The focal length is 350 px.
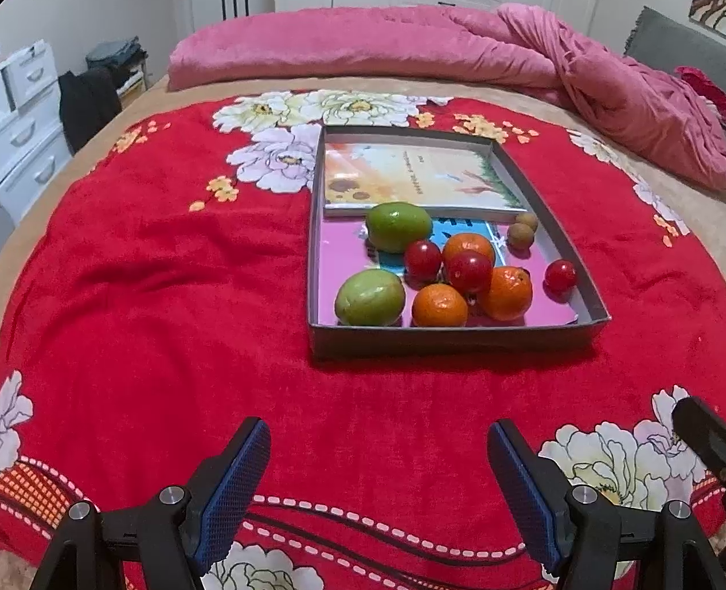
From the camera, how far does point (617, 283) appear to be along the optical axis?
298mm

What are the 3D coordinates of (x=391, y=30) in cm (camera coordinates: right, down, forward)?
(5.6, -62.4, 65.9)

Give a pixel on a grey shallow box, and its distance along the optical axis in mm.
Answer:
(446, 335), 216 mm

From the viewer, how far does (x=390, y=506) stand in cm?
17.2

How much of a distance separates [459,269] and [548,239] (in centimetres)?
15.1

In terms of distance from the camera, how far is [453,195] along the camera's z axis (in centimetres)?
34.6

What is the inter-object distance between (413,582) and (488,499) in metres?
0.067

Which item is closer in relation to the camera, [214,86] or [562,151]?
[562,151]

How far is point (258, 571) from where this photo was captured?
5.76 inches

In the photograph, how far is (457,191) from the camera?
353 millimetres

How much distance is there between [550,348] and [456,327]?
0.085m

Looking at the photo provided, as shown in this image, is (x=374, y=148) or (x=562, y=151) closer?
(x=374, y=148)

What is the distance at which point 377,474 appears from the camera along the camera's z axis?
184 millimetres

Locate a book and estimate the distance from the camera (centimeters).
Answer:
(419, 179), 36.5 centimeters

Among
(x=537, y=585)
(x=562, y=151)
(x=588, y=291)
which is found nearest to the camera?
(x=537, y=585)

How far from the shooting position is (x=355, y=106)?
1.642ft

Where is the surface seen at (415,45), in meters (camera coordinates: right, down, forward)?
(0.106, -0.565, 0.643)

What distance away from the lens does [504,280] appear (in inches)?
9.29

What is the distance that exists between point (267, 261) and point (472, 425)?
20.4 cm
